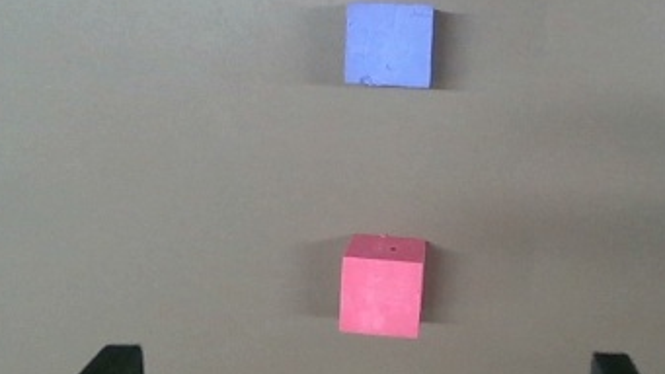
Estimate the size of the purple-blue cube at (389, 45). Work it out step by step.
Real span ~ 6.1 cm
Edges: (346, 45), (431, 45)
Apparent span = 431 - 346 = 85 px
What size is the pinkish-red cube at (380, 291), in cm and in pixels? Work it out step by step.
Real span ~ 7.5 cm
Edges: (377, 333), (386, 236)
Apparent span = sqrt((386 - 377)**2 + (333 - 236)**2) = 97 px
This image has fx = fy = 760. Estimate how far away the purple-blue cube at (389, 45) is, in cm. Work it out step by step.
Distance from the camera = focal length * real span / apparent span = 760 * 6.1 / 85 = 54.5 cm
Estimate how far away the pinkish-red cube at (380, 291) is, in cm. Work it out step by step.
Distance from the camera = focal length * real span / apparent span = 760 * 7.5 / 97 = 58.8 cm
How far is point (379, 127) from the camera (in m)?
0.607
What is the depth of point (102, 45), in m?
0.610
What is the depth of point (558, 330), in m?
0.619
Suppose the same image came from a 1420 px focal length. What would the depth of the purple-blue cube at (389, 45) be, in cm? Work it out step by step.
Distance from the camera = focal length * real span / apparent span = 1420 * 6.1 / 85 = 101.9 cm
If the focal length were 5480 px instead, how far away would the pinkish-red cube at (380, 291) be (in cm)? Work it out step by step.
Distance from the camera = focal length * real span / apparent span = 5480 * 7.5 / 97 = 423.7 cm
